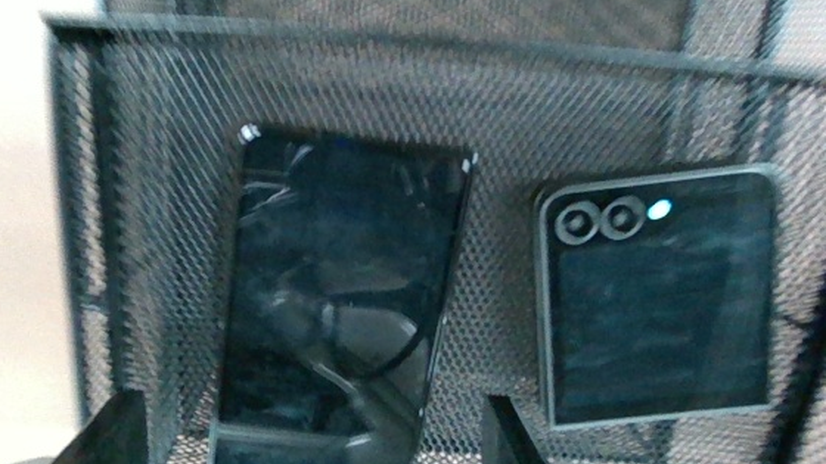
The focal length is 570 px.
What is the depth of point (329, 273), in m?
0.178
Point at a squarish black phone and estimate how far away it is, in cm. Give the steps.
Position in the image: (663, 295)
Endpoints: (537, 308), (773, 285)
Apparent size = √((773 - 537)² + (308 - 285)²) = 237 px
Actual size ≈ 7.2 cm
Depth = focal length · actual size / apparent size = 570 · 7.2 / 237 = 17.3 cm
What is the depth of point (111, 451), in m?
0.127
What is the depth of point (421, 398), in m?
0.191
